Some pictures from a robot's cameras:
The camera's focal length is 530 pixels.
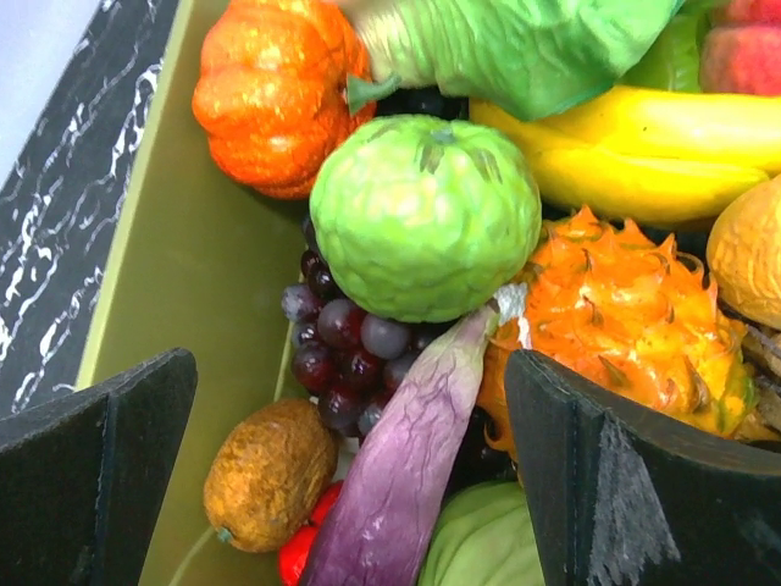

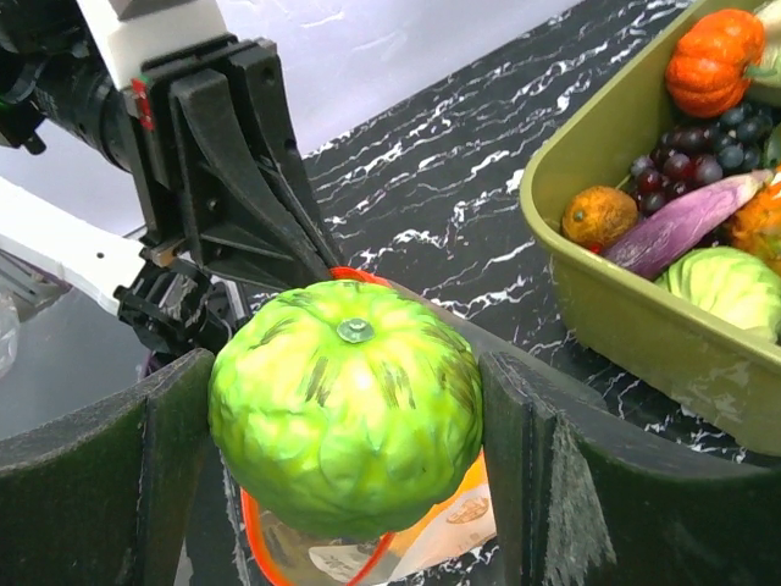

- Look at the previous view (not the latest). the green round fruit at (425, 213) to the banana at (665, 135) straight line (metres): 0.106
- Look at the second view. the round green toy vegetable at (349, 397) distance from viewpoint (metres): 0.117
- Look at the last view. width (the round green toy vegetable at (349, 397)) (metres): 0.065
